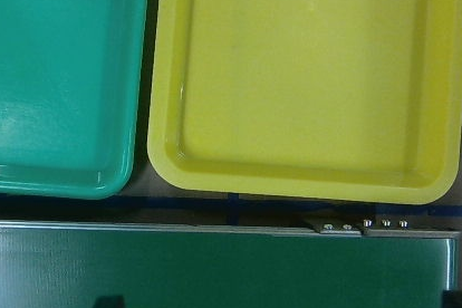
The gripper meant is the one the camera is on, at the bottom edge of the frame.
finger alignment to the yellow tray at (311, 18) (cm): right: 5 / up: 11
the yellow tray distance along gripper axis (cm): 31
